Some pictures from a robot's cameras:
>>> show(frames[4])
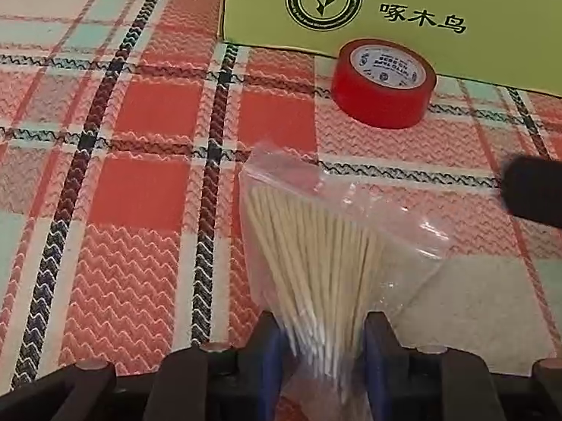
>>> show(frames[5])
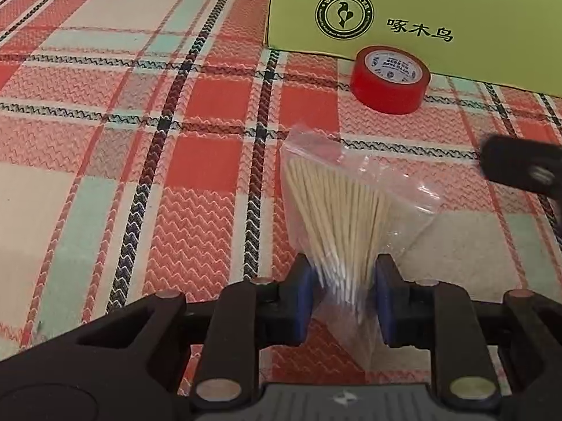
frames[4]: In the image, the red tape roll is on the right.
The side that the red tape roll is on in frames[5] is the right.
